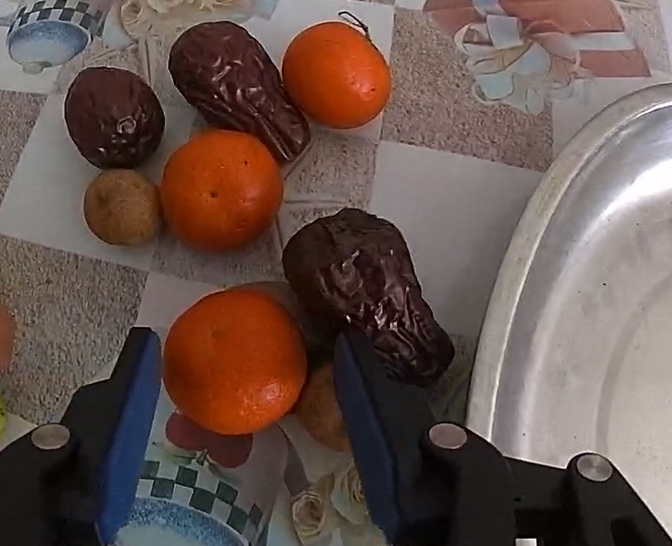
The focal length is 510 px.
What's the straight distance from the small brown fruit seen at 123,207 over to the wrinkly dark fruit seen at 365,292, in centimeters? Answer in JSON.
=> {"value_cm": 7.2}
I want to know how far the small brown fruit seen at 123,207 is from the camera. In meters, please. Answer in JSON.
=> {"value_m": 0.134}
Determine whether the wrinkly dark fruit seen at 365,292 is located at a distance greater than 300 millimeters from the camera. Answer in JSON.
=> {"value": false}
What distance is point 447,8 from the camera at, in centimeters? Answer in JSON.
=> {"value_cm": 17.5}
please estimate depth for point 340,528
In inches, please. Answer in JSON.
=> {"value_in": 5.4}
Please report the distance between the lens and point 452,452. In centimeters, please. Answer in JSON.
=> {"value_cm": 8.0}
